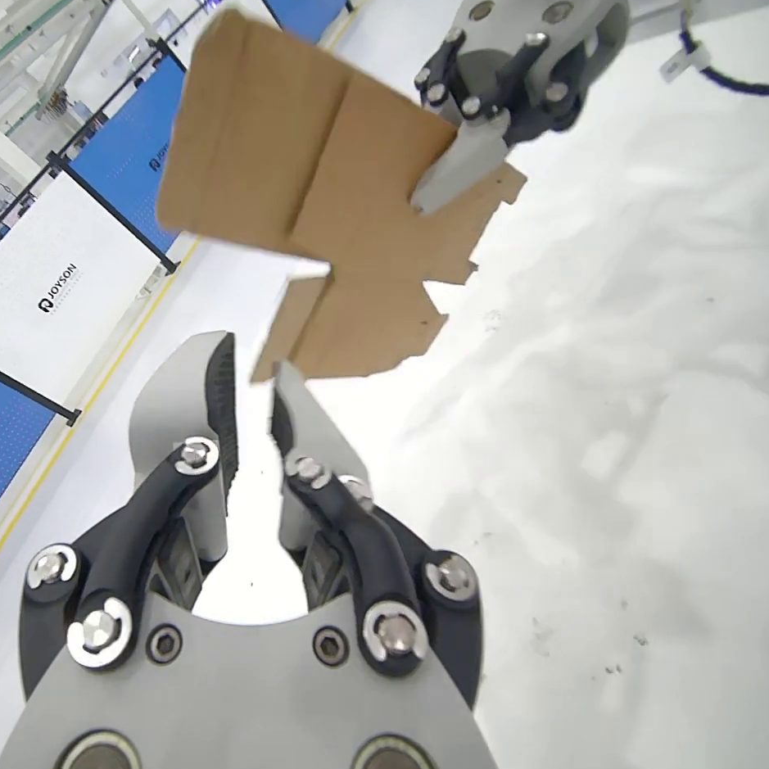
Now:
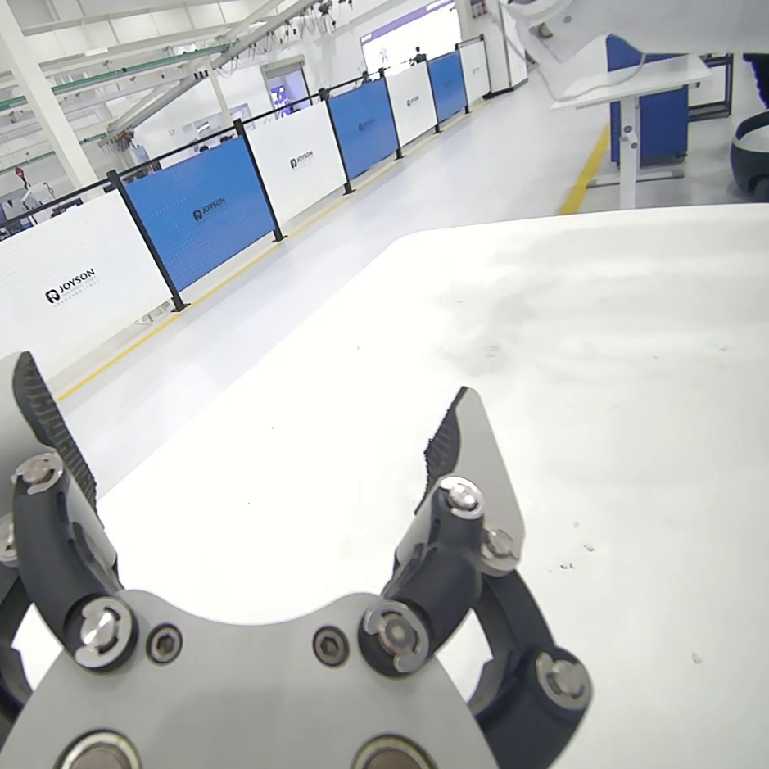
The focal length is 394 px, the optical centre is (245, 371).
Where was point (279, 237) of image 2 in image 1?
hidden
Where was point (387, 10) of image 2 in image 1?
out of view
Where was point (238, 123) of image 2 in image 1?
[161, 43]
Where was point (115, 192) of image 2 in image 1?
[62, 174]
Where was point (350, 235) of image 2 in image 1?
hidden
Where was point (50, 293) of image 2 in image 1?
[42, 303]
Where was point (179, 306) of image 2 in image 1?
[171, 268]
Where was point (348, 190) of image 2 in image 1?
hidden
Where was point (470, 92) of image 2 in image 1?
out of view
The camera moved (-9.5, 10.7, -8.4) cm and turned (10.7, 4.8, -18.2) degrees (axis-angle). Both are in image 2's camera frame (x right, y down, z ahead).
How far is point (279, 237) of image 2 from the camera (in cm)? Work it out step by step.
Same point in image 1: hidden, so can't triangulate
Depth ~ 391.7 cm
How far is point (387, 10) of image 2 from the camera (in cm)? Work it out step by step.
Same point in image 1: out of view, so can't triangulate
Depth ~ 556.4 cm
